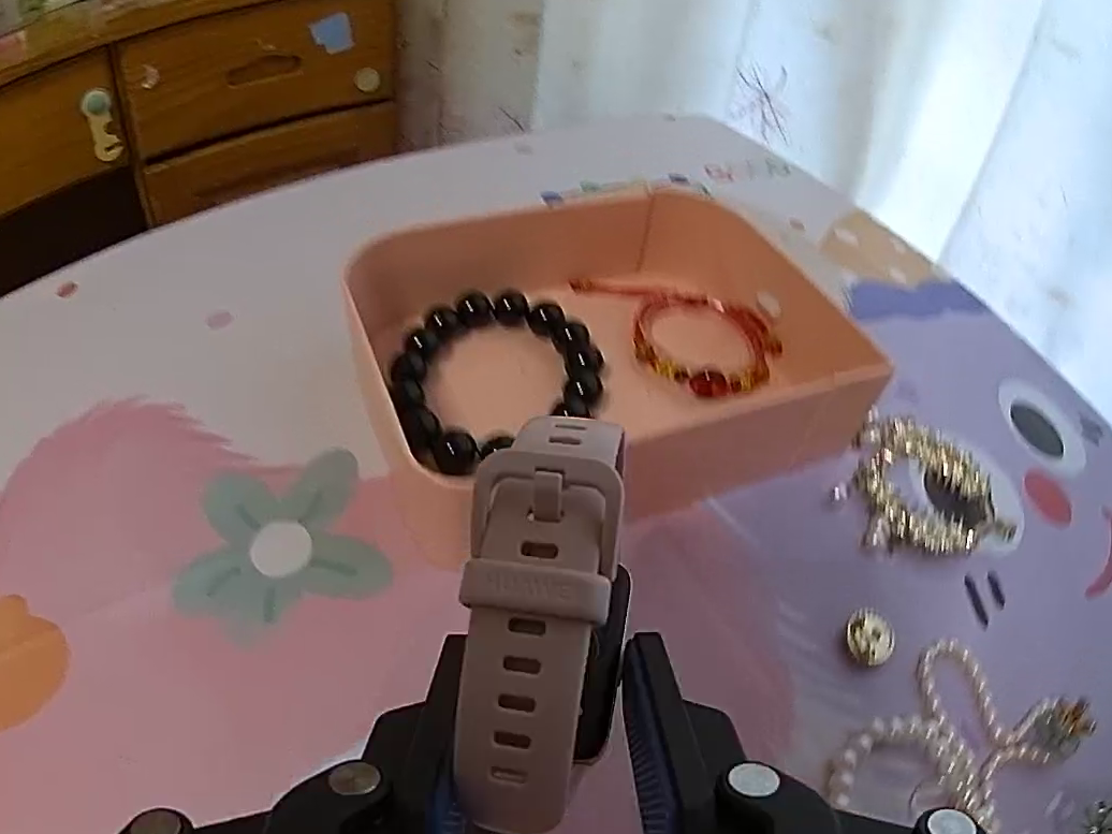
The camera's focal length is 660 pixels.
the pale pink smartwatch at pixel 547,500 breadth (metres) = 0.016
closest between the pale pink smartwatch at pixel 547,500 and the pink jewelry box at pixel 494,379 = pale pink smartwatch
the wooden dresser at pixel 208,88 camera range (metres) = 0.575
